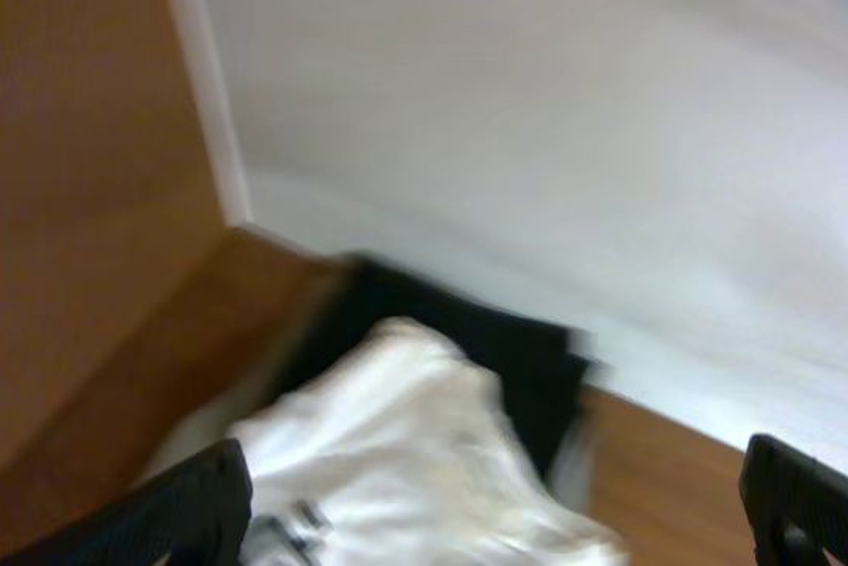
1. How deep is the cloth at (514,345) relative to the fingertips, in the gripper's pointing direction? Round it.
33 cm.
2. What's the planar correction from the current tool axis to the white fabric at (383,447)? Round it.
Left by 9 cm, then down by 20 cm.
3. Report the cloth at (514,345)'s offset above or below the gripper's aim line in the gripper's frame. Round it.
Down by 18 cm.
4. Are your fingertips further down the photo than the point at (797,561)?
No.
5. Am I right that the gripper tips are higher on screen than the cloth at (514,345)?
No.
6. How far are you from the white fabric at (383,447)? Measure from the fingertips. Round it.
31 cm.
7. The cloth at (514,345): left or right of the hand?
Right.
